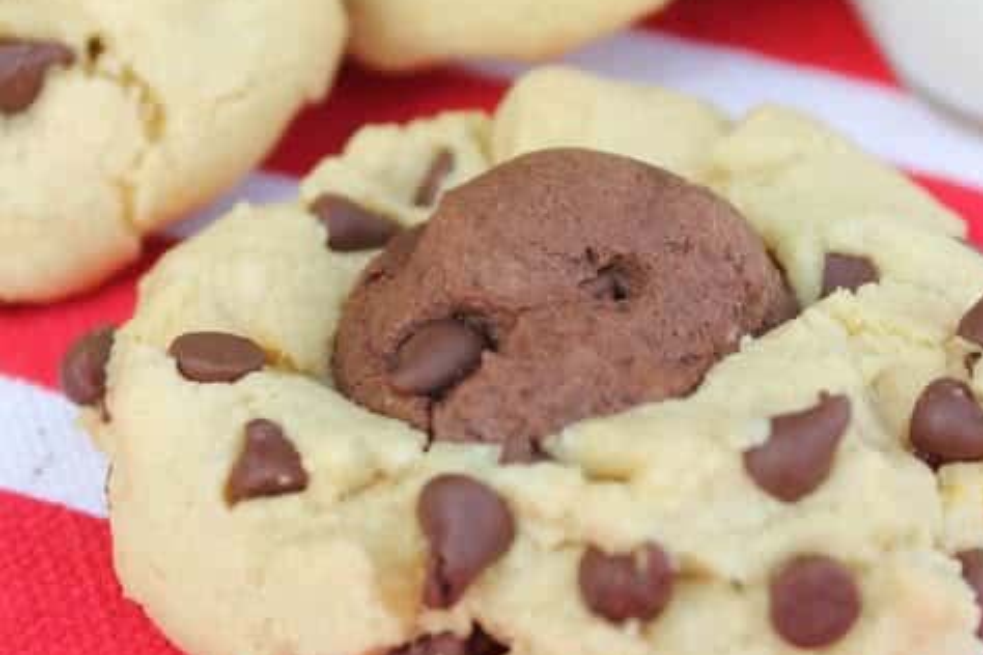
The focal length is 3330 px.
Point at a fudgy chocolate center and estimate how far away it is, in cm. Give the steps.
Location: (554, 299)
Opposite edges: (334, 357), (766, 249)
Apparent size = √((766 - 334)² + (357 - 249)²) = 445 px
True size ≈ 3.2 cm
Distance from the camera = focal length · true size / apparent size = 3330 · 3.2 / 445 = 23.9 cm
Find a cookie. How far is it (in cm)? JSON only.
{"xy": [598, 425], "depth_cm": 23.3}
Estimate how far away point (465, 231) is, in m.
0.242
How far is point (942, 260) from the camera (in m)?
0.250
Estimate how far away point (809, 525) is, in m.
0.230
